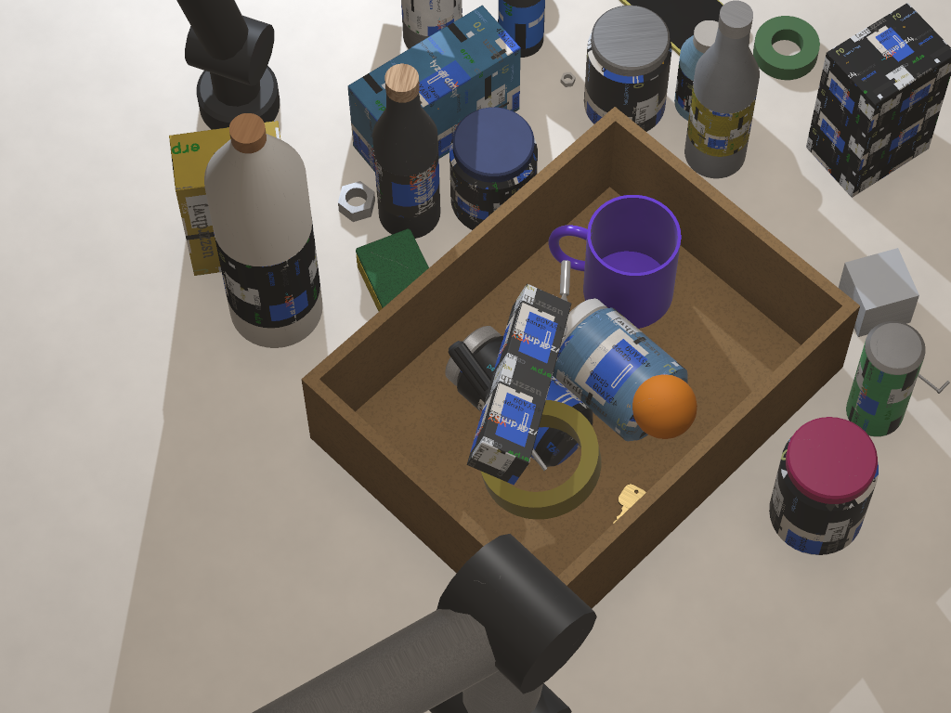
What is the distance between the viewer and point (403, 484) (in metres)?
2.10

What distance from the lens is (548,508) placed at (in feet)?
6.85

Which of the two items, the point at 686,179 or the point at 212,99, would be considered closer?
the point at 686,179

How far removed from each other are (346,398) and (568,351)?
206 mm

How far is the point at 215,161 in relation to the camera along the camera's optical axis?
2063mm

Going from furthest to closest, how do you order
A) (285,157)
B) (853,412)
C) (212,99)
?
(212,99)
(853,412)
(285,157)

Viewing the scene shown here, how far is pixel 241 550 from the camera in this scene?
217.3 cm

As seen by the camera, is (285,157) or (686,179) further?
(686,179)

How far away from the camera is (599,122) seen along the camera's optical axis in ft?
7.35

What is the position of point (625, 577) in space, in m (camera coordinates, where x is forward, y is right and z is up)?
(2.159, 0.134, -0.198)

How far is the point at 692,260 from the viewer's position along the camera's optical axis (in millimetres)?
2306

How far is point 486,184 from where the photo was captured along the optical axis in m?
2.24

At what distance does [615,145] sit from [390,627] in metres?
0.50

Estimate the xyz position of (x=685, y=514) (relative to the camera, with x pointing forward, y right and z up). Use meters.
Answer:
(2.176, 0.189, -0.143)

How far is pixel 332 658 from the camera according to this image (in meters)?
2.13

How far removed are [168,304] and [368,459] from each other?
290 mm

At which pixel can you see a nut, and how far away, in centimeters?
(354, 192), 233.6 centimeters

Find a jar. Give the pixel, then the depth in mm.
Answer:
[609,364], 2163 mm

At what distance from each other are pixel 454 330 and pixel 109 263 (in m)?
0.34
